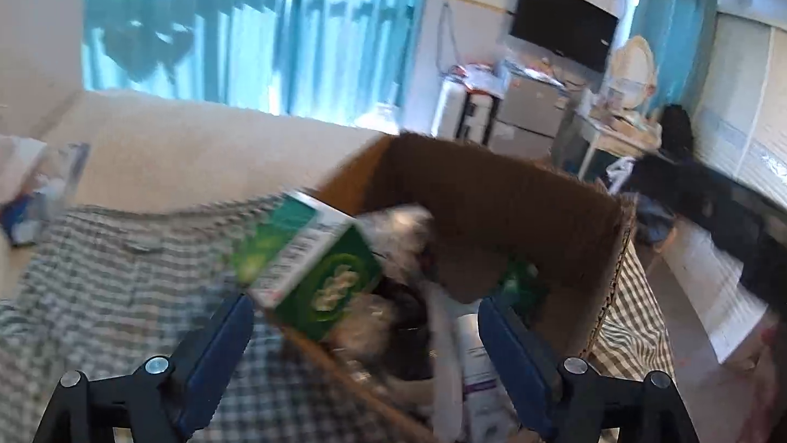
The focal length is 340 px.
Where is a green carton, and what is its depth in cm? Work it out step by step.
Position in the image: (303, 263)
Endpoints: (268, 309), (351, 217)
Size in pixels = √((351 − 268)² + (309 − 217)²) = 124 px
True size ≈ 8.9 cm
Distance from the camera = focal length × true size ÷ size in pixels = 340 × 8.9 ÷ 124 = 24.4 cm
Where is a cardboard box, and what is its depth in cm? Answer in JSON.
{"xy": [493, 206], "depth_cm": 33.6}
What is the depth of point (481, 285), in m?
0.357
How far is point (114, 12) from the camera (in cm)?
72.0
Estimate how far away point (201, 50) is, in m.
1.223
